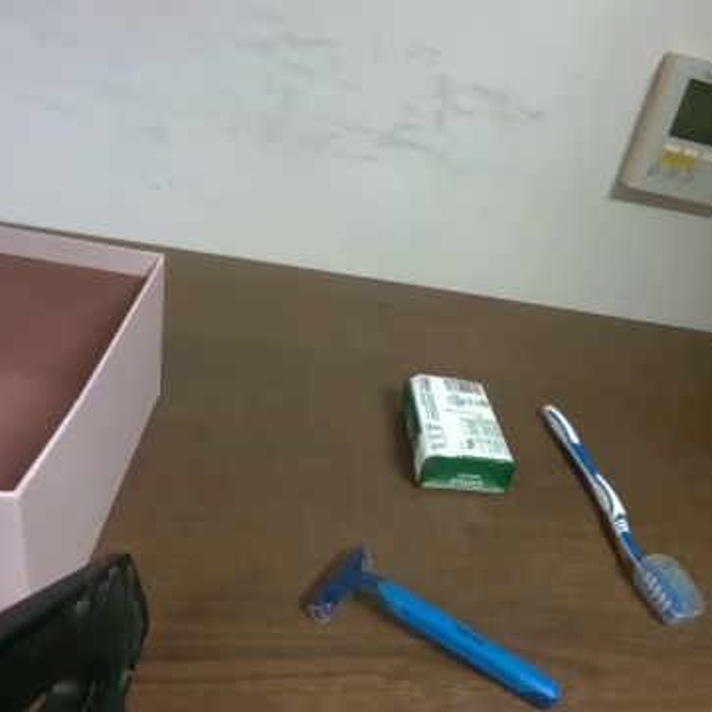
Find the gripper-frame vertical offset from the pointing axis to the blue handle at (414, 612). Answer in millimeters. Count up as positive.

-154

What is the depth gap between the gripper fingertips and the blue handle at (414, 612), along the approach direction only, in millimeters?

141

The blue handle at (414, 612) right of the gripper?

no

